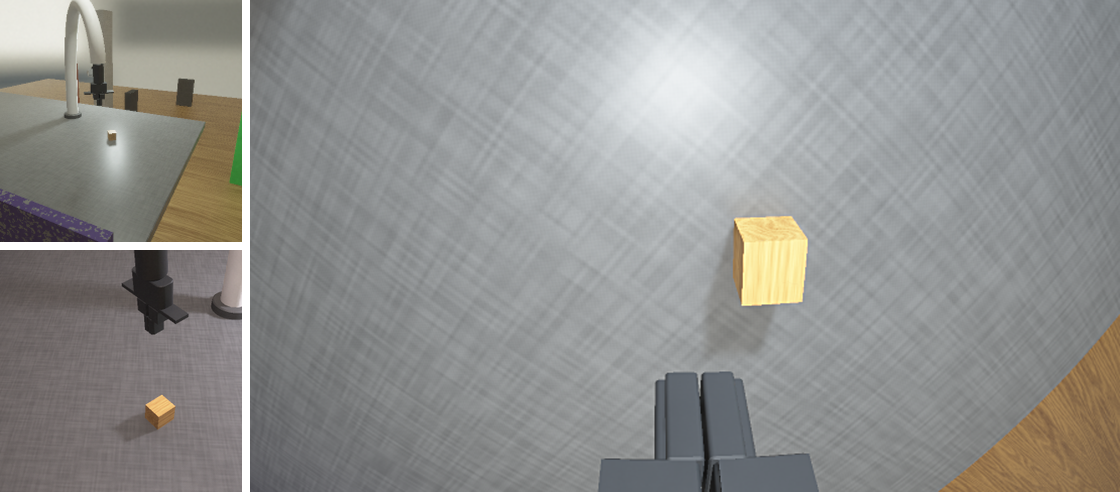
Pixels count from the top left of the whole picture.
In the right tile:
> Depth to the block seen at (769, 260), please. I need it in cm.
23 cm
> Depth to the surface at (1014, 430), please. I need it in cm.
152 cm
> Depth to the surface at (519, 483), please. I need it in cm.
33 cm
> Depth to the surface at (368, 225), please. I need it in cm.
24 cm
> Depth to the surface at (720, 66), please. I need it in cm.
22 cm
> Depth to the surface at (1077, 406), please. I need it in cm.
153 cm
